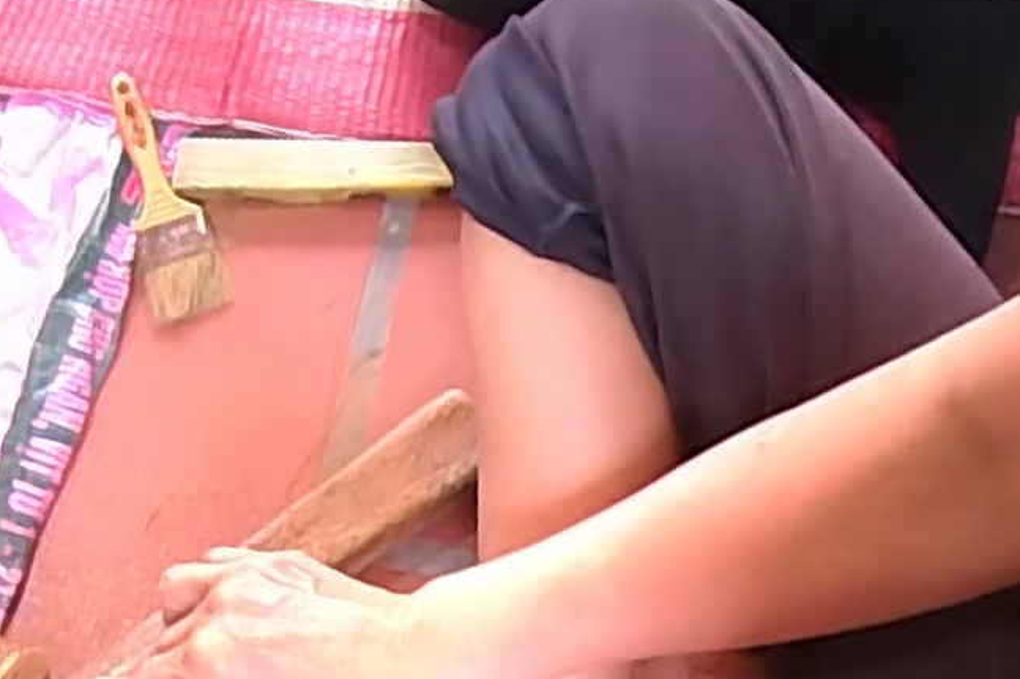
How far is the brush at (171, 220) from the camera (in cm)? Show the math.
Edges: (119, 73), (195, 319)
Actual span across the view: about 16.2 cm
Span in the image = sqrt((195 - 119)^2 + (319 - 73)^2) = 257 px
Focal length: about 1130 px
Depth = focal length * actual span / span in the image = 1130 * 16.2 / 257 = 71.2 cm
